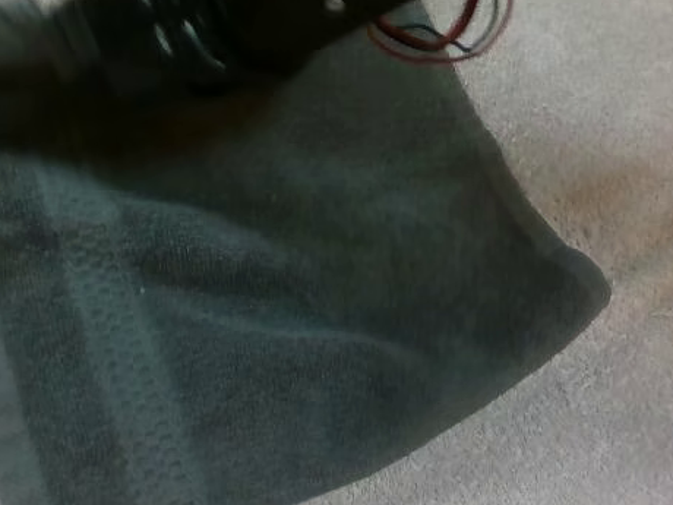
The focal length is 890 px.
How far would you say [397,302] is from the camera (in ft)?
1.330

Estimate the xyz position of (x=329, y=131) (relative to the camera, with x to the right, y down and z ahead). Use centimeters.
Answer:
(-0.3, -5.9, 43.3)

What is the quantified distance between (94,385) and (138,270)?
0.170 ft

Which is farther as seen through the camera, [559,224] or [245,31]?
[559,224]

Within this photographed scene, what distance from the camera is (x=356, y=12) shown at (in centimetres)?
30.1

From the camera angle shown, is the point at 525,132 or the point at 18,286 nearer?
the point at 18,286

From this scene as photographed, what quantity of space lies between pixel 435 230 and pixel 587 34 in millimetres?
186

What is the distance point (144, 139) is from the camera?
1.286 ft

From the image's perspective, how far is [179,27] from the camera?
319 millimetres

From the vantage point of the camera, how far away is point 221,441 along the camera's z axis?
1.148ft

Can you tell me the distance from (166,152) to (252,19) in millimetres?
104

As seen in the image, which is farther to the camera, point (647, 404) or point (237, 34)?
point (647, 404)

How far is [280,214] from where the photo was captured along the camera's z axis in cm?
40.2

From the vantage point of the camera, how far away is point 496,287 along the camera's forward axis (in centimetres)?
42.9

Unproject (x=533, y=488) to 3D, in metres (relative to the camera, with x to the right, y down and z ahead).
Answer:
(0.087, 0.104, 0.393)

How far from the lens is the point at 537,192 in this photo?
46.6cm

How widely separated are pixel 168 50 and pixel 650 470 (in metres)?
0.288

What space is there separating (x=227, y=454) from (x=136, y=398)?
1.63 inches

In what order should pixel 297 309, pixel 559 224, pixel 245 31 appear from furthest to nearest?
pixel 559 224 > pixel 297 309 > pixel 245 31

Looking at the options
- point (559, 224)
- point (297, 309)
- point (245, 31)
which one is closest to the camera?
point (245, 31)

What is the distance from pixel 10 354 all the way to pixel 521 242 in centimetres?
24.6

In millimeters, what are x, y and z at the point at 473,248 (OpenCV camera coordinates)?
(67, -2, 434)

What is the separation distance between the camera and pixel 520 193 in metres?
0.460
